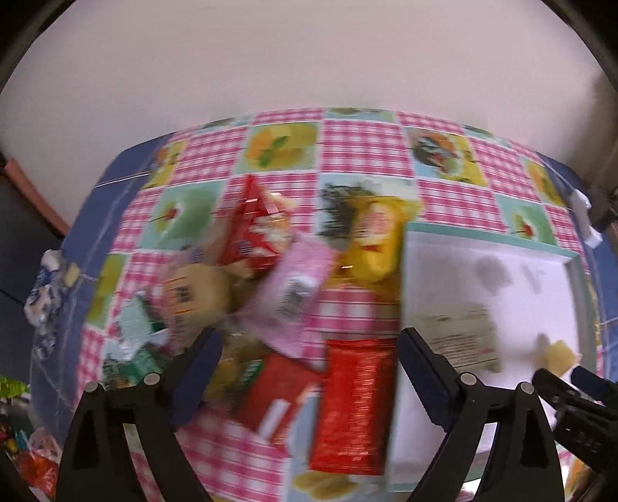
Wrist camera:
measured depth of the point at 477,132 (centimeters) = 30
farther target (the point at 119,203, the pink packet at 294,294) = point at 119,203
viewer distance to the red bag at 257,228 (centimeters) = 18
deeper object, the point at 440,194 vs the yellow packet at 377,243 = point at 440,194
